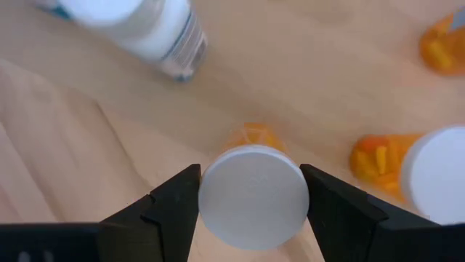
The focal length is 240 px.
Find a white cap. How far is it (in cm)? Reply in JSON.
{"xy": [254, 189], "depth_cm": 9.1}
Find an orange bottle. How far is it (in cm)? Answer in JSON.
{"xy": [443, 39], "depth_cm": 14.2}
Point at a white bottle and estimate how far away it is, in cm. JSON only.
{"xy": [152, 26], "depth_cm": 10.2}
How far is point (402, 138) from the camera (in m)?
0.142
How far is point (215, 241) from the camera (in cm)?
31.7
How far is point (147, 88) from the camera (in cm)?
17.2
